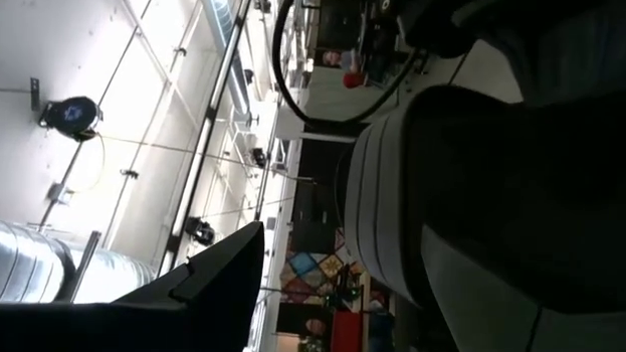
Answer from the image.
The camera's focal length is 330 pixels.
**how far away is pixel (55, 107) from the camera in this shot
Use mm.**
1498

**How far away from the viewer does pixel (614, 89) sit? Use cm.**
9.7

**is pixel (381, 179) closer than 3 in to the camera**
no

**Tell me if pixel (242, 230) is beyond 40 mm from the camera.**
yes

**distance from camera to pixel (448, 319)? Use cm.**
8.9

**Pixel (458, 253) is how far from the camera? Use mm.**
82

